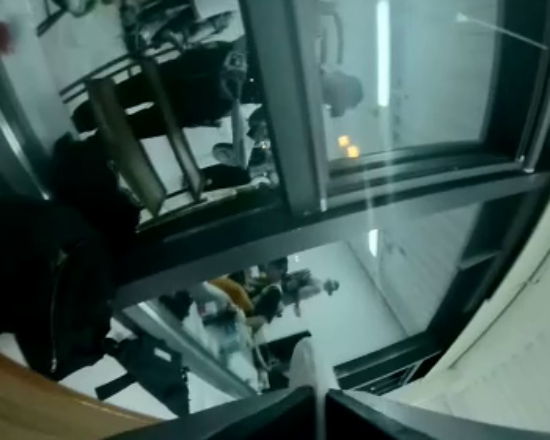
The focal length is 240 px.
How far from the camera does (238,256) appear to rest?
0.545 meters

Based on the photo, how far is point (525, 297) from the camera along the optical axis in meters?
1.101

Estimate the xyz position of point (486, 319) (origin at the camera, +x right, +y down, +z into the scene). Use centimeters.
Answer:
(164.8, 70.6, 129.4)

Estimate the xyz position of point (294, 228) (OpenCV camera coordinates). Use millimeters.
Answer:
(44, 19, 536)

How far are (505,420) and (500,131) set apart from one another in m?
3.254

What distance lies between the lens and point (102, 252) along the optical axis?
0.491 metres

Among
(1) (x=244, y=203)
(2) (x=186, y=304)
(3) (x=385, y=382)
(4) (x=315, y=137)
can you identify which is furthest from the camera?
(3) (x=385, y=382)

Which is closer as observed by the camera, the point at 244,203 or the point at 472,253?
the point at 244,203

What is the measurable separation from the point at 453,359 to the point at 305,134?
2.885m

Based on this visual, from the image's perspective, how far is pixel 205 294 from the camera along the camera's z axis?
4.202ft

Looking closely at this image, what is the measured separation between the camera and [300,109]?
43.6cm

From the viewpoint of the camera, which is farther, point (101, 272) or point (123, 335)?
point (123, 335)

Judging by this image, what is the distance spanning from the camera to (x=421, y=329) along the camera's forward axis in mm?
1730

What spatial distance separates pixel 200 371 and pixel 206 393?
0.401ft

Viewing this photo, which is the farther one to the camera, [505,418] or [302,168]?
[505,418]

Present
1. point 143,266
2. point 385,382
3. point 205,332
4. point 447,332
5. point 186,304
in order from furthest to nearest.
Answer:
1. point 385,382
2. point 447,332
3. point 205,332
4. point 186,304
5. point 143,266

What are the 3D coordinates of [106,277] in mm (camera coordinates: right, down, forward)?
(-382, 109, 477)

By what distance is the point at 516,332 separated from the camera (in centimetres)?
118.9

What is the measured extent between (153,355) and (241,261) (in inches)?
18.67

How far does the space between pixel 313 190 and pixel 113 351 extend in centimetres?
71.8

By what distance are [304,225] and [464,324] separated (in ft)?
5.626

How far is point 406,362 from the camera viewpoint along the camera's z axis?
160.2 cm

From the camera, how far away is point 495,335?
141.9cm
